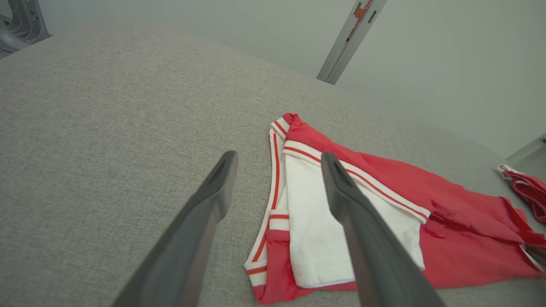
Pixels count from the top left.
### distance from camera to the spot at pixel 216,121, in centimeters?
Estimated at 23.8 centimeters.

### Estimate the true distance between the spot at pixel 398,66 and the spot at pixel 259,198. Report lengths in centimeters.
Around 73.5 centimeters.

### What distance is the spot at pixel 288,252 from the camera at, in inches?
Roughly 6.3 inches.

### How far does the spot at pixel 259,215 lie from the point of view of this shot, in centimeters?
The camera is 18.3 centimeters from the spot at pixel 259,215.

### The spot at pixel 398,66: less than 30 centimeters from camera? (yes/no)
no

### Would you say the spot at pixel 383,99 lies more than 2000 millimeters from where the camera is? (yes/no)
no

